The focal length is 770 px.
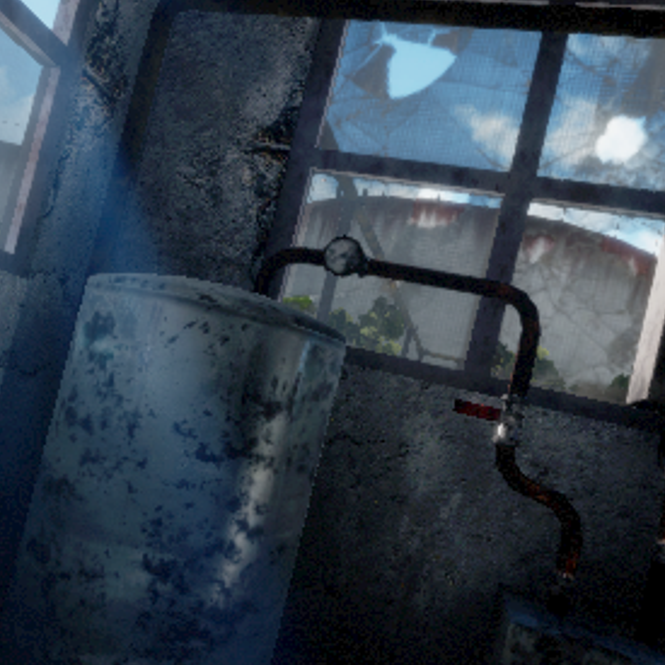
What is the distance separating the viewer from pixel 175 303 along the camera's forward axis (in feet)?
11.4

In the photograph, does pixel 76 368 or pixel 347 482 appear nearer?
pixel 76 368

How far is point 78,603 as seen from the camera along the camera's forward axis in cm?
334

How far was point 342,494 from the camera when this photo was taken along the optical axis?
468cm

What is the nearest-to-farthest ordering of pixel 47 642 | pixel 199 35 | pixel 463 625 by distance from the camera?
1. pixel 47 642
2. pixel 463 625
3. pixel 199 35

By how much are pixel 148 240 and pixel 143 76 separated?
3.56 feet

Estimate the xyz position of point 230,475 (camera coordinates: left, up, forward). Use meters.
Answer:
(0.48, -0.64, 3.48)

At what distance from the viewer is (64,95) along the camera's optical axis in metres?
4.14

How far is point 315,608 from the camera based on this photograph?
15.1ft

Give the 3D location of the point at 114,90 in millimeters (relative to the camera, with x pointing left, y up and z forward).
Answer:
(1353, 1494, 4602)

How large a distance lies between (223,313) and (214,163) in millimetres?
1930

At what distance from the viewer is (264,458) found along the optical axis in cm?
357

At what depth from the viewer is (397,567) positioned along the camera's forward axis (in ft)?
15.0

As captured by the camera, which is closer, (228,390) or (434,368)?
(228,390)

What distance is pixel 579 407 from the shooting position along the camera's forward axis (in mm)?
4604

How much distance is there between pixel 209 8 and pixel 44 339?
220 cm

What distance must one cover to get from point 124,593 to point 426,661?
1.95 meters

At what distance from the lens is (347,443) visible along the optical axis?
4711mm

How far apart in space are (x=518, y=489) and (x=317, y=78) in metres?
2.79

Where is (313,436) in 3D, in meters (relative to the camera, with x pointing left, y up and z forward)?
(0.12, -0.51, 3.83)

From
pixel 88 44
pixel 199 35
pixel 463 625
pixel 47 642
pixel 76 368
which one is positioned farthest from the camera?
pixel 199 35

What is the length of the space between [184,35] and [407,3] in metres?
1.70
